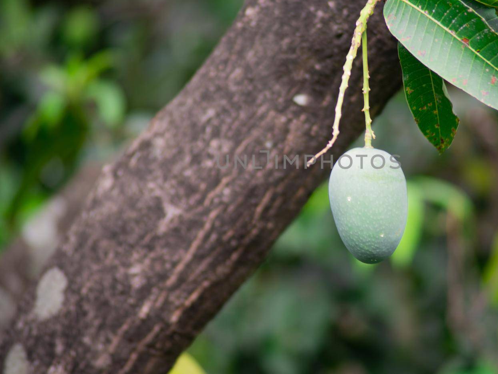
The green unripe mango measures 6.4 cm across.
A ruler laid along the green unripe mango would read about 9.7 cm.
